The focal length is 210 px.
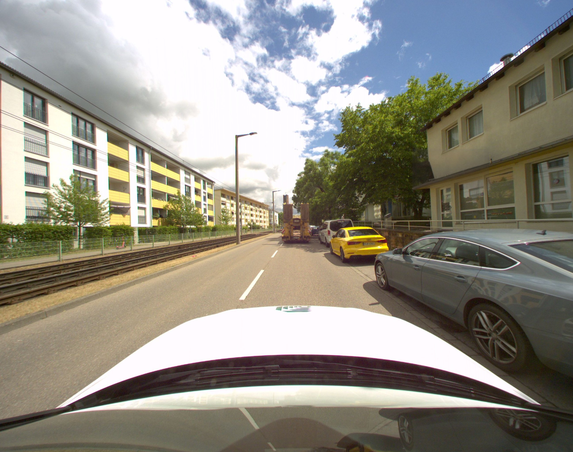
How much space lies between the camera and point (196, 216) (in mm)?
34977

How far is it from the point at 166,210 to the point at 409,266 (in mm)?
36408

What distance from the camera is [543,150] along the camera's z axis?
257 inches

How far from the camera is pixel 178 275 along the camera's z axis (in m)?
6.97

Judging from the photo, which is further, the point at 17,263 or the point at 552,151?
the point at 17,263

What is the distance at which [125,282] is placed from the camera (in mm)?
5998

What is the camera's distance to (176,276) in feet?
22.2

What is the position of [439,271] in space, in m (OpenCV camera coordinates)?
(2.16, 0.67, 3.10)

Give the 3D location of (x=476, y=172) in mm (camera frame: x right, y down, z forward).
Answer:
(8016, -2207, 9240)

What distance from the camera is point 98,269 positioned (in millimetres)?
8959

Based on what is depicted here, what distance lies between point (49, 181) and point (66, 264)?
13825 mm

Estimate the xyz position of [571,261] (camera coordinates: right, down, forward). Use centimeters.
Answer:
(299, 39, 228)

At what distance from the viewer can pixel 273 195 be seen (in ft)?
161

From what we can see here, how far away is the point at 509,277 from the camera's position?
2169mm

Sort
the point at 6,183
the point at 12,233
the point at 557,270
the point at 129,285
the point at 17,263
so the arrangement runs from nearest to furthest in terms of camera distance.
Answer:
the point at 557,270
the point at 129,285
the point at 17,263
the point at 12,233
the point at 6,183

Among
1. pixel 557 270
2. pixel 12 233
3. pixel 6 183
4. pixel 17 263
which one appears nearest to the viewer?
pixel 557 270

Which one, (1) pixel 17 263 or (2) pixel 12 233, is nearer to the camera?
(1) pixel 17 263

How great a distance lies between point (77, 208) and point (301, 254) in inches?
736

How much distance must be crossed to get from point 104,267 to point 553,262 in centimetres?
1311

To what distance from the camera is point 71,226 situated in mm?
17021

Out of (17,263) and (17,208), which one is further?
(17,208)

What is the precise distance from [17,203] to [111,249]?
693cm

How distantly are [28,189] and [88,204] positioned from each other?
154 inches
